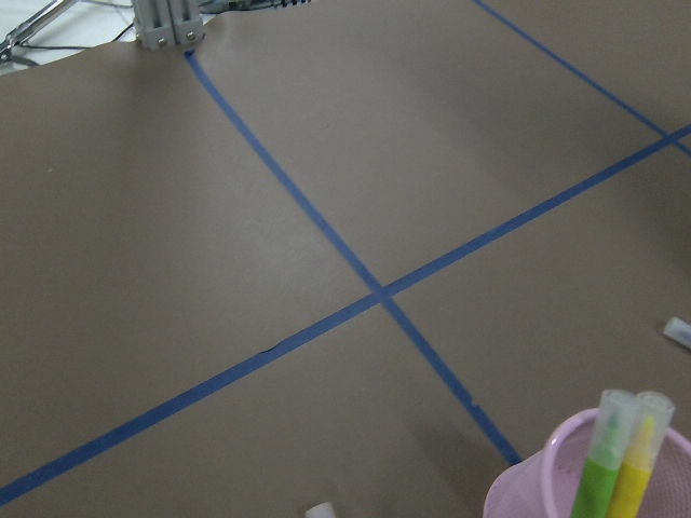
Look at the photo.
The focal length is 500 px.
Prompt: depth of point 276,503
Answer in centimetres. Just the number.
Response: 29.8

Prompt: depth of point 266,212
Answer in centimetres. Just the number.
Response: 42.4

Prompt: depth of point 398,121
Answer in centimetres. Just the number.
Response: 51.0

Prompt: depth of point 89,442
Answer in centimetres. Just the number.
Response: 30.7

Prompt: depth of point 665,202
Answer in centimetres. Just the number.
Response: 48.0

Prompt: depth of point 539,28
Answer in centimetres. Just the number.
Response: 64.5

